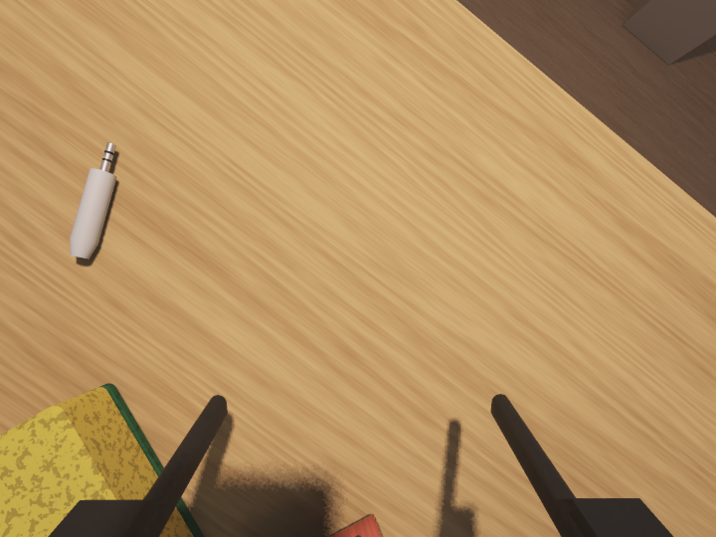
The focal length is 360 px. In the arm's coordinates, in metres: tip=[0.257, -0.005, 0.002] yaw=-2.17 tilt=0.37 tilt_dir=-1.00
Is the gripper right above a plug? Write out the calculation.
Plug: at (93, 207)
Spot straight below the gripper: (347, 383)
Gap right in the picture ≈ -0.110 m
Gap up in the picture ≈ 0.079 m
Picture right, in the arm's axes = (cos(yaw), sin(yaw)) = (cos(-2.17), sin(-2.17)) = (-0.564, -0.826)
Picture up, in the arm's axes = (-sin(yaw), cos(yaw)) = (0.826, -0.564)
Move = gap right × picture right + gap up × picture up = -0.110 × (-0.564, -0.826) + 0.079 × (0.826, -0.564) = (0.127, 0.046) m
New position = tip + move = (0.257, -0.005) + (0.127, 0.046) = (0.384, 0.041) m
Distance to move = √(0.127² + 0.046²) = 0.135 m
Lined up (within 0.02 m)? 0.135 ≥ 0.02, so no
